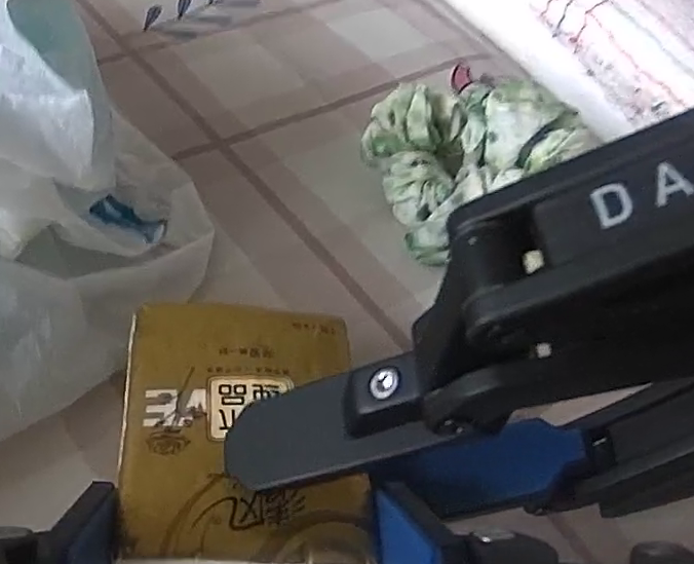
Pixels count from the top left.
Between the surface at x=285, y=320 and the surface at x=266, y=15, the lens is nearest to the surface at x=285, y=320.
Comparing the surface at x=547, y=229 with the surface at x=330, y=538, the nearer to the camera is the surface at x=547, y=229.
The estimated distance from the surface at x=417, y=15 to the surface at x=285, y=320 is twenty-five centimetres.
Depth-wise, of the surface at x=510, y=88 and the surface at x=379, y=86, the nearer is the surface at x=510, y=88.
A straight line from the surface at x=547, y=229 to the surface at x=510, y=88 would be eighteen centimetres long.
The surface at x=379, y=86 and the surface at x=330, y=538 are twenty-two centimetres apart.
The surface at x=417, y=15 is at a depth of thirty-seven centimetres.
